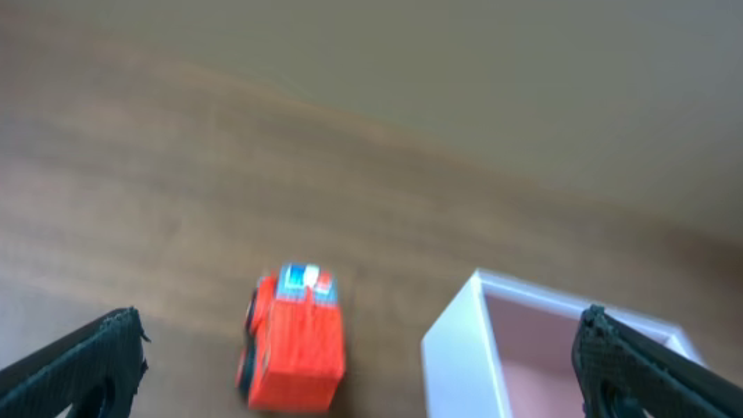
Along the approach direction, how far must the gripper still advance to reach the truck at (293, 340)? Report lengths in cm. 12.5
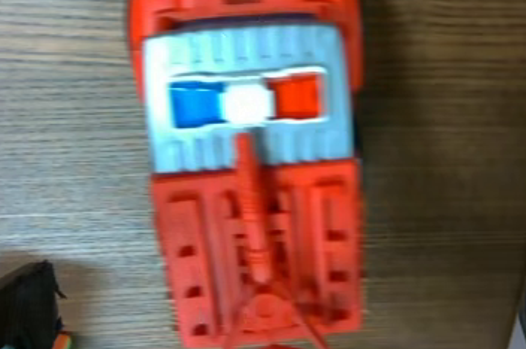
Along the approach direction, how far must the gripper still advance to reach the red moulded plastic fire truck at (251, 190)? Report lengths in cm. 1.3
